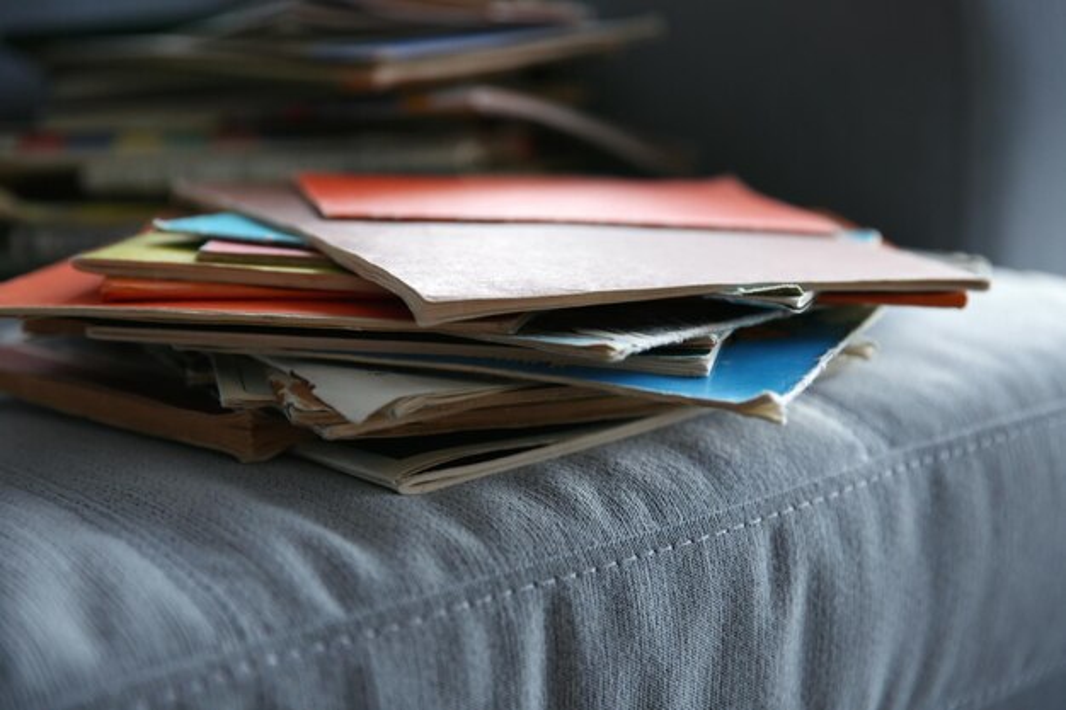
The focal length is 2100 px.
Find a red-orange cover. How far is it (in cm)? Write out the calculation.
Location: (561, 200)
Endpoints: (305, 194), (836, 225)
Size in pixels = √((836 - 305)² + (225 - 194)²) = 532 px
Physical size ≈ 21.5 cm
Distance = focal length × physical size / size in pixels = 2100 × 21.5 / 532 = 84.9 cm
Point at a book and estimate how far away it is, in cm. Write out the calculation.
Location: (573, 259)
Endpoints: (177, 191), (981, 280)
Size in pixels = √((981 - 177)² + (280 - 191)²) = 809 px
Physical size ≈ 27.0 cm
Distance = focal length × physical size / size in pixels = 2100 × 27.0 / 809 = 70.1 cm
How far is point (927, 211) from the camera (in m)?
1.008
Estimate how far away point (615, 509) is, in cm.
63.6
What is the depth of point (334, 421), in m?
0.645
